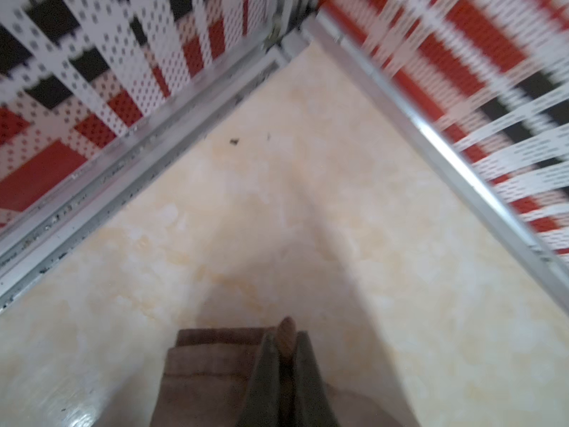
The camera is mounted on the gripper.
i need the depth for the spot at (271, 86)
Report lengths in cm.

approximately 21.8 centimeters

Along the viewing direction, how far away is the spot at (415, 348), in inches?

approximately 8.1 inches

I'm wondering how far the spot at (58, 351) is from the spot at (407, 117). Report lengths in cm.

approximately 35.6 centimeters

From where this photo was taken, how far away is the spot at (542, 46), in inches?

approximately 6.8 inches

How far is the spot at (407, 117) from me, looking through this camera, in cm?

approximately 26.1 centimeters

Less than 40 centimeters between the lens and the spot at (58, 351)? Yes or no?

yes

